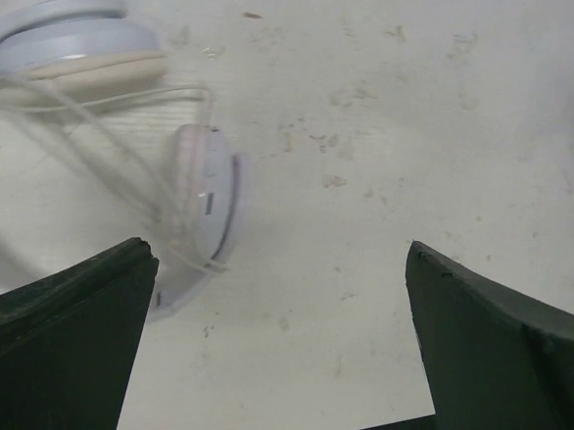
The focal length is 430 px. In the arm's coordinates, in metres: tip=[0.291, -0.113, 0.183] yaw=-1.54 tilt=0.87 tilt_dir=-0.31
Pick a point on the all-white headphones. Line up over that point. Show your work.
All-white headphones: at (74, 58)
Going straight down, the gripper lands at: (199, 205)
Offset right in the picture ≈ -0.072 m
Offset up in the picture ≈ 0.081 m
Picture right, in the arm's axes = (cos(yaw), sin(yaw)) = (cos(-1.54), sin(-1.54)) = (0.031, -1.000)
Picture up, in the arm's axes = (-sin(yaw), cos(yaw)) = (1.000, 0.031)
Move = offset right · picture right + offset up · picture up = -0.072 · (0.031, -1.000) + 0.081 · (1.000, 0.031) = (0.079, 0.075) m
Target = tip + move = (0.291, -0.113) + (0.079, 0.075) = (0.370, -0.038) m
Distance to move = √(0.079² + 0.075²) = 0.109 m
Already lined up (within 0.02 m)? 0.109 ≥ 0.02, so no
